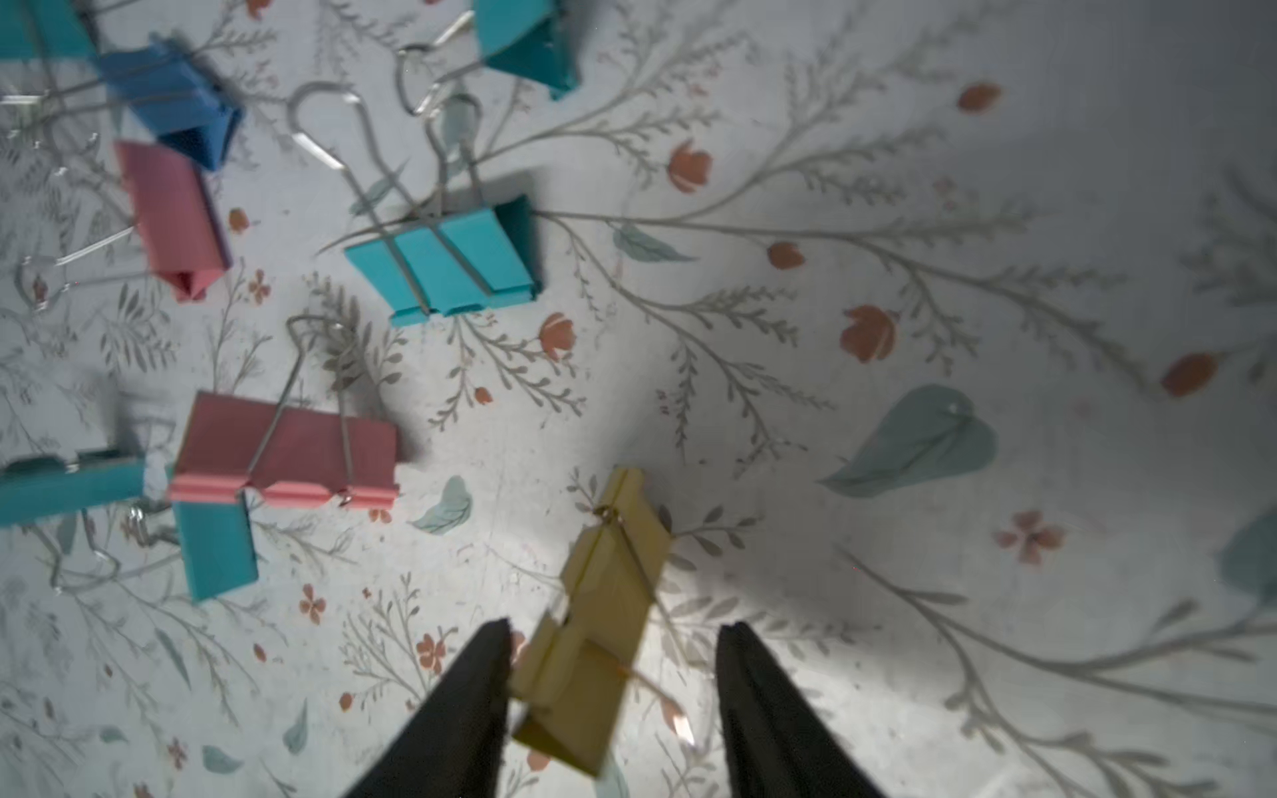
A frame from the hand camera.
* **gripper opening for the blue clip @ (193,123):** 3 centimetres
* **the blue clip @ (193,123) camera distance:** 16 centimetres
